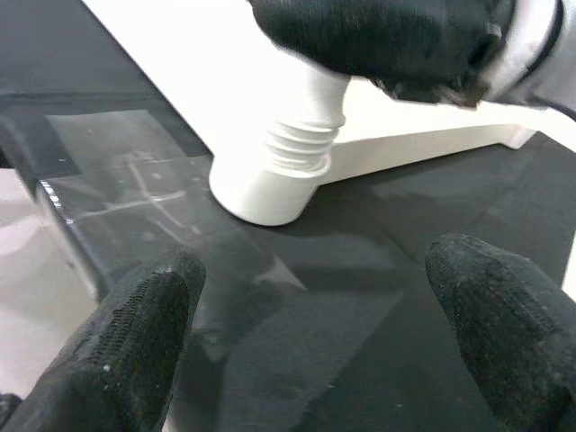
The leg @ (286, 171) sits 164 mm from the camera.
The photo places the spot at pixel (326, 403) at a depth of 138 mm.
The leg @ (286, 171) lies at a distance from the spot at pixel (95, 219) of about 84 mm.
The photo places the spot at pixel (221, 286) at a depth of 155 mm.
